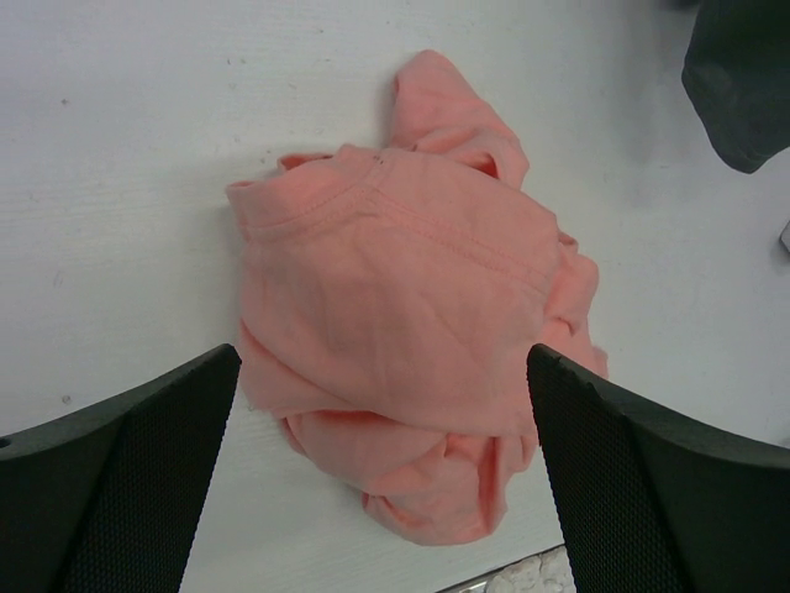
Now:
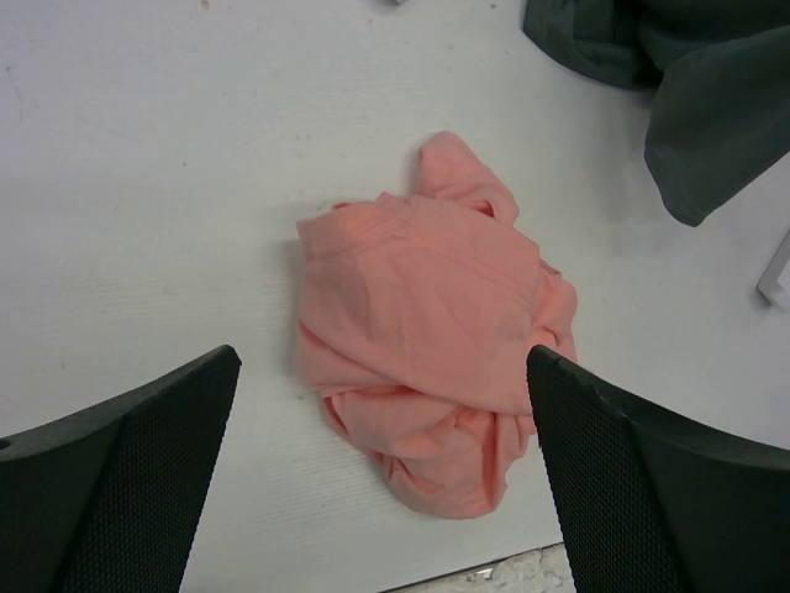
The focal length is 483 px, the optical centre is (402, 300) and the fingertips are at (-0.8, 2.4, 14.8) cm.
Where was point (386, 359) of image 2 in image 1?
[353, 381]
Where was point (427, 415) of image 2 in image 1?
[410, 447]
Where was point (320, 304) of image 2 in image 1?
[263, 302]
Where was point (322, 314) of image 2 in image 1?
[266, 315]
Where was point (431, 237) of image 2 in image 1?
[412, 210]
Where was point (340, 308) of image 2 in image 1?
[289, 309]
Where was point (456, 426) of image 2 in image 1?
[446, 453]
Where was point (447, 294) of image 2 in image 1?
[435, 291]
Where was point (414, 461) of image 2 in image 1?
[395, 497]
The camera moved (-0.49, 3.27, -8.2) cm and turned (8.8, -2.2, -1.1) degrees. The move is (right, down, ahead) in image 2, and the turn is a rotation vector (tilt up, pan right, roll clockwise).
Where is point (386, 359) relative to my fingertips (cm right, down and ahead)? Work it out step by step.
Match in image 1: (353, 381)
Lens distortion: small
With the camera's turn undone = (353, 381) rotated by (-8.8, 2.2, 1.1) degrees = (368, 459)
Parallax in y = 459 - 359 = 100 px
Pixels from centre = 459 - 300 = 159 px
Depth = (focal length * move down - pixels from centre * move ahead) / parallax = (483 * 3.27 - 159 * (-8.2)) / 100 = (1579.41 - (-1303.8)) / 100 = 2883.21 / 100 = 28.8 cm
Right of the camera = (x - centre x) * depth / focal length = (386 - 402) * 28.8 / 483 = -1.0 cm
Down from the camera = (y - centre y) * depth / focal length = (359 - 300) * 28.8 / 483 = 3.5 cm
From the fingertips = (right, down, depth) - fingertips = (-1.0, 3.5, 28.8) - (-0.8, 2.4, 14.8) = (-0.2, 1.1, 14.0) cm
Between the fingers? no
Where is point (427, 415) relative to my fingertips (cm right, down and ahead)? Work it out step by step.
Match in image 1: (410, 447)
Lens distortion: small
With the camera's turn undone = (410, 447) rotated by (-8.8, 2.2, 1.1) degrees = (426, 533)
Parallax in y = 533 - 415 = 118 px
Pixels from centre = 533 - 300 = 233 px
Depth = (focal length * move down - pixels from centre * move ahead) / parallax = (483 * 3.27 - 233 * (-8.2)) / 118 = (1579.41 - (-1910.6)) / 118 = 3490.01 / 118 = 29.6 cm
Right of the camera = (x - centre x) * depth / focal length = (427 - 402) * 29.6 / 483 = 1.5 cm
Down from the camera = (y - centre y) * depth / focal length = (415 - 300) * 29.6 / 483 = 7.0 cm
From the fingertips = (right, down, depth) - fingertips = (1.5, 7.0, 29.6) - (-0.8, 2.4, 14.8) = (2.3, 4.6, 14.8) cm
Between the fingers? no
